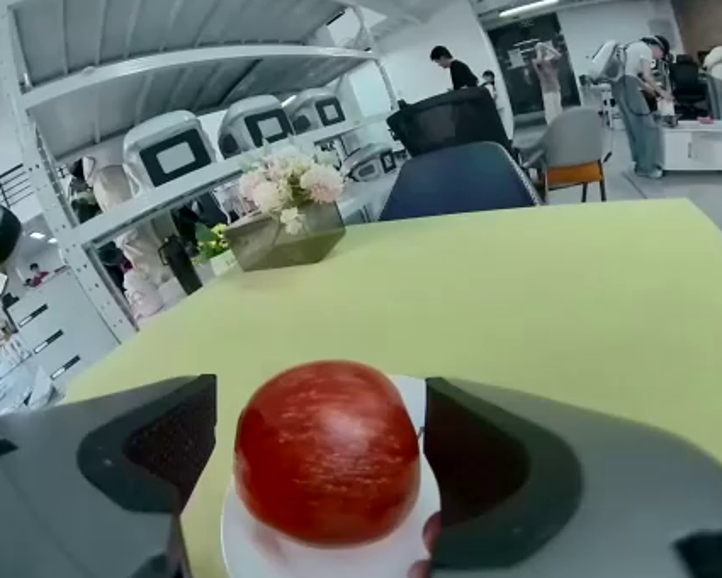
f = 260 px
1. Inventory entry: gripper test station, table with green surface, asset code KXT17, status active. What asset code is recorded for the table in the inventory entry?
The asset code recorded for the table is KXT17.
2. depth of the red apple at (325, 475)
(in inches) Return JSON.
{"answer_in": 2.4}
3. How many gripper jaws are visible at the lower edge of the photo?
Two jaws
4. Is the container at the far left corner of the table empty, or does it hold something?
The container is not empty, as it holds a bunch of pale flowers.
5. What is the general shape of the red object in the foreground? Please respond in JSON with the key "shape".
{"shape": "round"}
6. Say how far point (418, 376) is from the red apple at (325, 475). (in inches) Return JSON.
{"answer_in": 5.2}
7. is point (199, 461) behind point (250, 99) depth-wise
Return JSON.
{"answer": false}
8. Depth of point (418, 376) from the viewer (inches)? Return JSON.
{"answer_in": 7.2}
